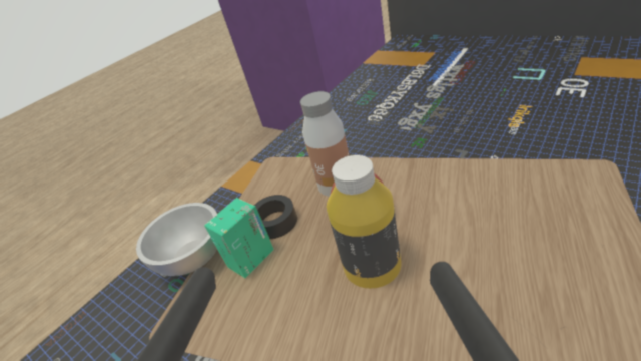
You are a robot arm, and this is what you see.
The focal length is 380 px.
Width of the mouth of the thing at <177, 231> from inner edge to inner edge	2.9 inches
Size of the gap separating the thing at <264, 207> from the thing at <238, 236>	0.2 inches
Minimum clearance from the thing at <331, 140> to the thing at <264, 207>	1.5 inches
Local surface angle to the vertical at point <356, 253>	0°
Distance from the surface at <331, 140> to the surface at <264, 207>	4.2 inches
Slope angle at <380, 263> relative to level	90°
